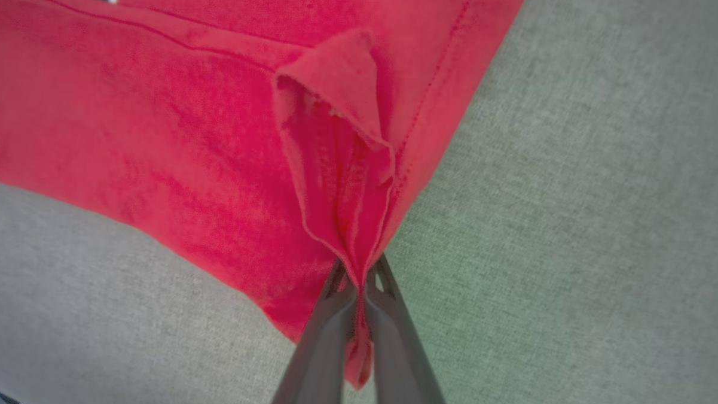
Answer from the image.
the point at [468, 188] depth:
11.1 cm
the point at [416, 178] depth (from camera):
10.3 cm
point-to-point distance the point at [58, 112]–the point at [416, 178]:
13.7 cm
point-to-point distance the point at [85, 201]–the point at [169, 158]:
4.3 cm
